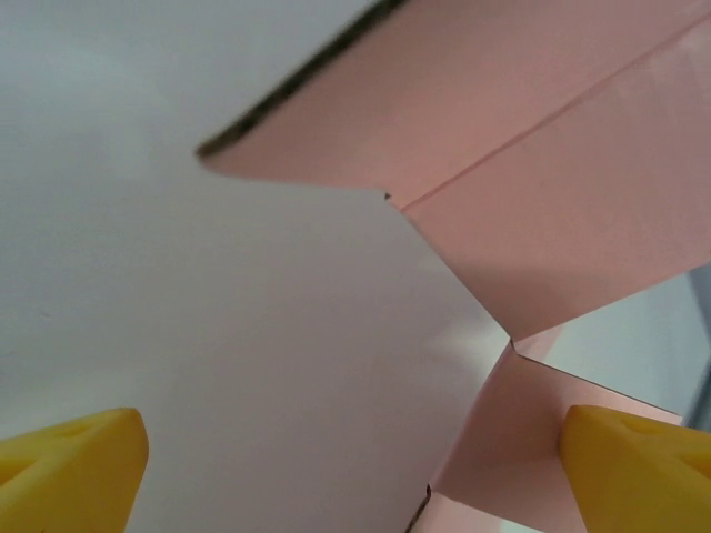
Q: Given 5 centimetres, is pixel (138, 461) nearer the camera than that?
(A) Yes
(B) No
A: (B) No
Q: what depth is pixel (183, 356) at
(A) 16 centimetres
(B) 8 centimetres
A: (A) 16 centimetres
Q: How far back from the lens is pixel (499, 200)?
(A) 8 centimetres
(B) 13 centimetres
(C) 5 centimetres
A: (A) 8 centimetres
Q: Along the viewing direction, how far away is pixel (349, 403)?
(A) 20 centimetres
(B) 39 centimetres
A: (A) 20 centimetres
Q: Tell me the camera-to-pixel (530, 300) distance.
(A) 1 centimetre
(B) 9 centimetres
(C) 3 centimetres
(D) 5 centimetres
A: (B) 9 centimetres
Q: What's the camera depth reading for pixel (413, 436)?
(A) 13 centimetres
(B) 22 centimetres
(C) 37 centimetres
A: (B) 22 centimetres
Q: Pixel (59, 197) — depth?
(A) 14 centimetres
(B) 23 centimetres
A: (A) 14 centimetres
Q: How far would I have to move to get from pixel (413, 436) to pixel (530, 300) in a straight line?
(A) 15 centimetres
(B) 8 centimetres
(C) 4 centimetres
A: (A) 15 centimetres
